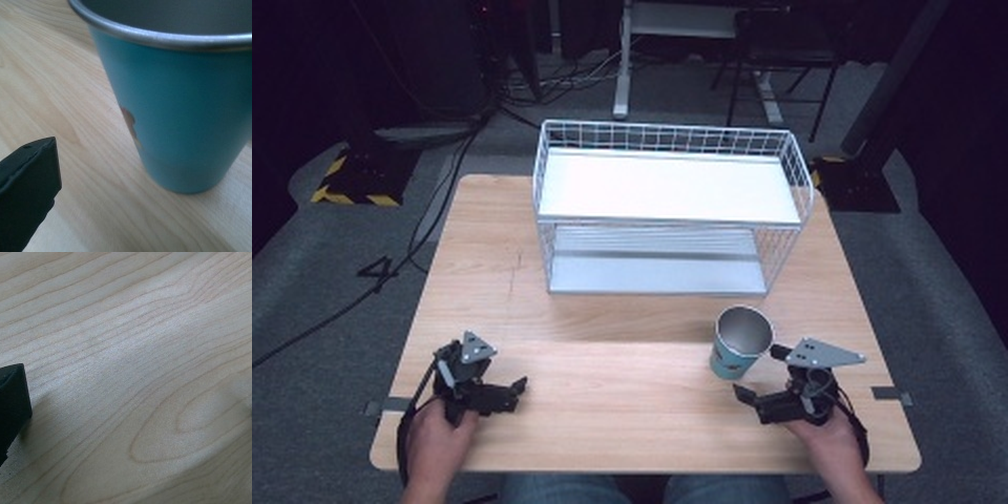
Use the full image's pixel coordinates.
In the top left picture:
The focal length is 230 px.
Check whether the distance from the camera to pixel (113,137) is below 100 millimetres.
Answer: nope
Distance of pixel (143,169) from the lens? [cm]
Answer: 15.7 centimetres
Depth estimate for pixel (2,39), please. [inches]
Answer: 11.6 inches
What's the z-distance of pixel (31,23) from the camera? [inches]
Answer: 12.2 inches
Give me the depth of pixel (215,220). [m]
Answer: 0.130 metres
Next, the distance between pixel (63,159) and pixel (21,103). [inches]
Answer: 3.1 inches
